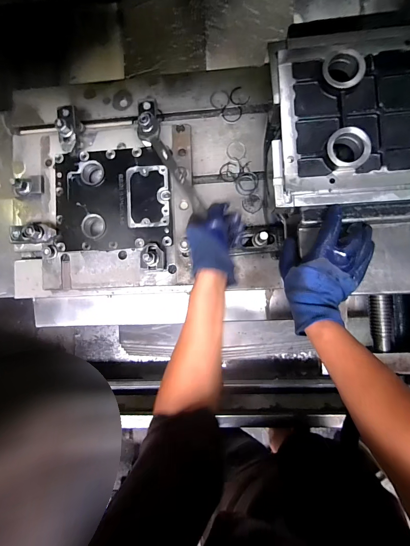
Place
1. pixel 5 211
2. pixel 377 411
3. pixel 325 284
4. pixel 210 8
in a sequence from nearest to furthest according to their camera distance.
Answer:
pixel 377 411 → pixel 325 284 → pixel 5 211 → pixel 210 8

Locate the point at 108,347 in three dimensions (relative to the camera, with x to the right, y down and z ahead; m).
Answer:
(-0.350, 0.270, 1.043)

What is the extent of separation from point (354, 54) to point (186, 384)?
49.9 centimetres

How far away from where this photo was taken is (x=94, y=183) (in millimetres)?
603

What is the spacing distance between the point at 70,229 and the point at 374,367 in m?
0.583

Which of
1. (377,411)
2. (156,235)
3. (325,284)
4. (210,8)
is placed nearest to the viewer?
(377,411)

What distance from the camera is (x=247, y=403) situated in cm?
87.3

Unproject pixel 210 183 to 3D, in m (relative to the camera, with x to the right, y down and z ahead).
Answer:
(0.011, -0.200, 0.640)

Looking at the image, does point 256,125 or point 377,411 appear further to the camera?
point 256,125

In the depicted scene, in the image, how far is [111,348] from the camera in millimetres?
1043

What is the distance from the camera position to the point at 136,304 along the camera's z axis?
80.6 cm

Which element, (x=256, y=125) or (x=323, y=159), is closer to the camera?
(x=323, y=159)

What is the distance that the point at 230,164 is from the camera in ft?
2.046

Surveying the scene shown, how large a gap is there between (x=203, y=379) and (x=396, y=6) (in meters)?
1.516

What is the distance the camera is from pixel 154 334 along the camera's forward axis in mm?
888

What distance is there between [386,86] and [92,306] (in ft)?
2.416

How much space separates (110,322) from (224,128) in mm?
566

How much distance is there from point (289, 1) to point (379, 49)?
0.755 metres

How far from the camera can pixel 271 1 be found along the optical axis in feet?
3.003

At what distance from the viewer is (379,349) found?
488 mm

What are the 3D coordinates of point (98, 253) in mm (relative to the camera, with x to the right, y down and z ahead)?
(-228, -42, 614)

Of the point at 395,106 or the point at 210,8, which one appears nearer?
the point at 395,106

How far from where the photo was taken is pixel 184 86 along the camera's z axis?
0.635 metres
